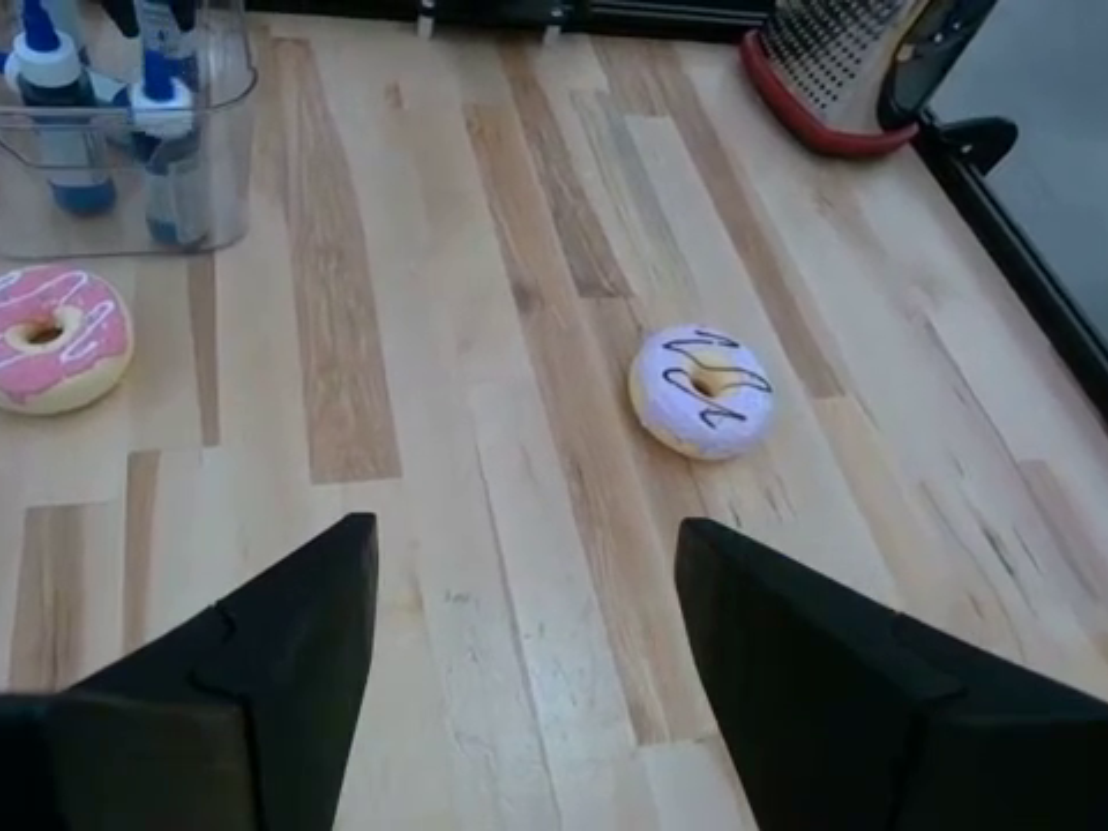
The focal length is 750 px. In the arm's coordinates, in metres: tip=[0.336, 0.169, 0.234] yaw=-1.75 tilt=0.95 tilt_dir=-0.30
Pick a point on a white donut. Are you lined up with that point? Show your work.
White donut: pixel (698, 379)
Spot straight below the gripper: (387, 784)
Offset right in the picture ≈ 0.166 m
Offset up in the picture ≈ 0.213 m
Picture right, in the arm's axes = (cos(yaw), sin(yaw)) = (cos(-1.75), sin(-1.75)) = (-0.178, -0.984)
Picture up, in the arm's axes = (-sin(yaw), cos(yaw)) = (0.984, -0.178)
Move = offset right × picture right + offset up × picture up = 0.166 × (-0.178, -0.984) + 0.213 × (0.984, -0.178) = (0.180, -0.201) m
Goal = tip + move = (0.336, 0.169) + (0.180, -0.201) = (0.516, -0.032) m
Length of the move = √(0.180² + (-0.201)²) = 0.270 m
Lined up (within 0.02 m)? 0.270 ≥ 0.02, so no
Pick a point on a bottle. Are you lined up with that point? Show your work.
Bottle: pixel (169, 139)
Spot straight below the gripper: (387, 784)
Offset right in the picture ≈ -0.131 m
Offset up in the picture ≈ 0.272 m
Picture right, in the arm's axes = (cos(yaw), sin(yaw)) = (cos(-1.75), sin(-1.75)) = (-0.178, -0.984)
Picture up, in the arm's axes = (-sin(yaw), cos(yaw)) = (0.984, -0.178)
Move = offset right × picture right + offset up × picture up = -0.131 × (-0.178, -0.984) + 0.272 × (0.984, -0.178) = (0.291, 0.080) m
Goal = tip + move = (0.336, 0.169) + (0.291, 0.080) = (0.627, 0.249) m
Length of the move = √(0.291² + 0.080²) = 0.302 m
Lined up (within 0.02 m)? 0.302 ≥ 0.02, so no
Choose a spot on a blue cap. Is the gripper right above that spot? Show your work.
Blue cap: pixel (40, 38)
Spot straight below the gripper: (387, 784)
Offset right in the picture ≈ -0.196 m
Offset up in the picture ≈ 0.309 m
Picture right, in the arm's axes = (cos(yaw), sin(yaw)) = (cos(-1.75), sin(-1.75)) = (-0.178, -0.984)
Picture up, in the arm's axes = (-sin(yaw), cos(yaw)) = (0.984, -0.178)
Move = offset right × picture right + offset up × picture up = -0.196 × (-0.178, -0.984) + 0.309 × (0.984, -0.178) = (0.339, 0.138) m
Goal = tip + move = (0.336, 0.169) + (0.339, 0.138) = (0.675, 0.307) m
Length of the move = √(0.339² + 0.138²) = 0.366 m
Lined up (within 0.02 m)? 0.366 ≥ 0.02, so no
